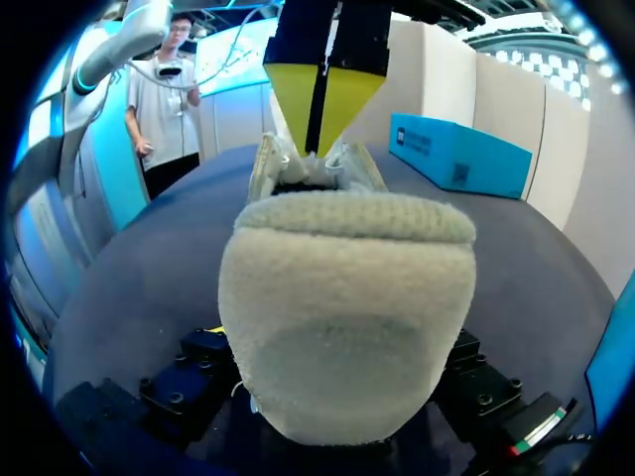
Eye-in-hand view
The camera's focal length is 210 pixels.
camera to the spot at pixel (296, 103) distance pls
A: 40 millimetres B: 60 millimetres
B
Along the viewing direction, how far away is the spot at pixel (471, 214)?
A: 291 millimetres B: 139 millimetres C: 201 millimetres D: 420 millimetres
A
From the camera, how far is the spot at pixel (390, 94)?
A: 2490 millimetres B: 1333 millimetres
B
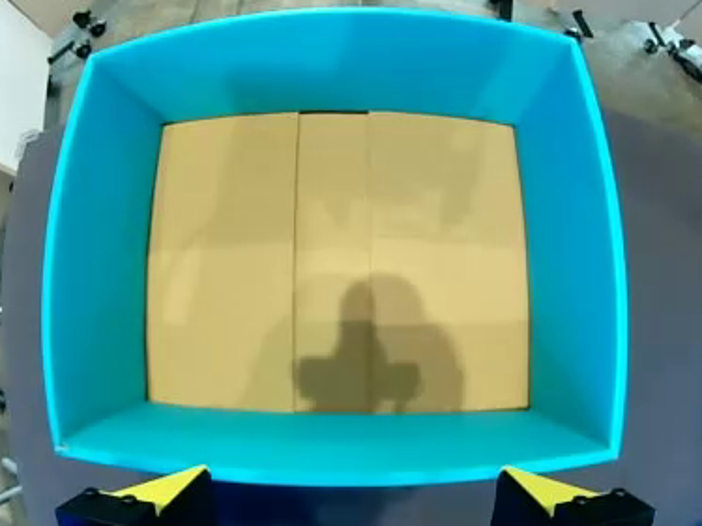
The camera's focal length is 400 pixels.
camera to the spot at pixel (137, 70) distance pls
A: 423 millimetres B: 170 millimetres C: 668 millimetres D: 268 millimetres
D
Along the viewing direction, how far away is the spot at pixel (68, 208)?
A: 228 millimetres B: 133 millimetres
A
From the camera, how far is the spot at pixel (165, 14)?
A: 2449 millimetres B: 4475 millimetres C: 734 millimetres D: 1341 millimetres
D
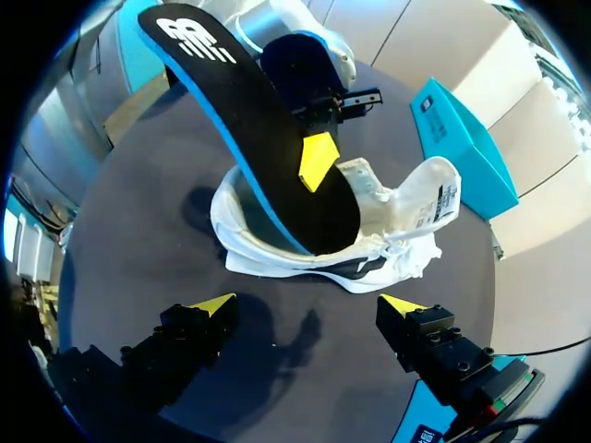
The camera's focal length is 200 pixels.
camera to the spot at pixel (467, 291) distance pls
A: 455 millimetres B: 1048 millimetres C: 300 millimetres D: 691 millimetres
C
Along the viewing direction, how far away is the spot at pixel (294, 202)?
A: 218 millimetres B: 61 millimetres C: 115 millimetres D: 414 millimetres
C
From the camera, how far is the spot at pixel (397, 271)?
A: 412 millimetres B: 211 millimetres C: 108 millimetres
B
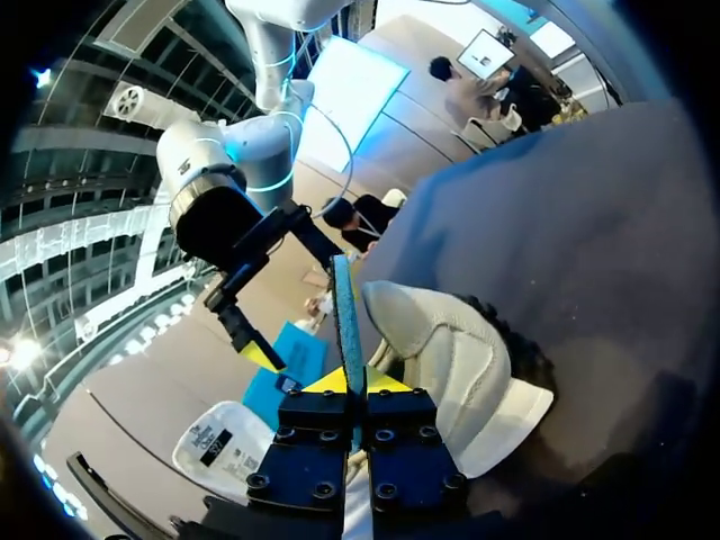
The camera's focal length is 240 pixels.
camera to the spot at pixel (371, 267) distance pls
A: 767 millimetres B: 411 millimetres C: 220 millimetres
A
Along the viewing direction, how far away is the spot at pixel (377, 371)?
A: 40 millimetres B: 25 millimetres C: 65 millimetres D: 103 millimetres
D
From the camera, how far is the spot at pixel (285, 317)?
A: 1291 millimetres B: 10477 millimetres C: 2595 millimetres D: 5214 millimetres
C
